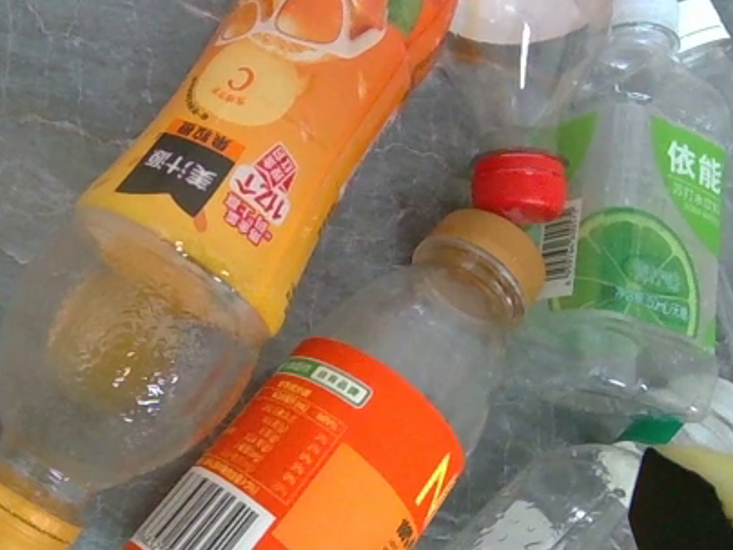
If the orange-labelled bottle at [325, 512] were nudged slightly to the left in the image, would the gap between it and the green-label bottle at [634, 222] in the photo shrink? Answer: No.
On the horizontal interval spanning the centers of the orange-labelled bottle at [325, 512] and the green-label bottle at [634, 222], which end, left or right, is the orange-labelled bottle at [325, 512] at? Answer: Left.
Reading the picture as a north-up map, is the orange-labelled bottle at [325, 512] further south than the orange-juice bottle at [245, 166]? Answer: Yes.
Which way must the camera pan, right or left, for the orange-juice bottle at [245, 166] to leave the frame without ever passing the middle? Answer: Right.
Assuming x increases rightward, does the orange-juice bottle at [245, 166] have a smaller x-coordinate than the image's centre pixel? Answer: Yes.
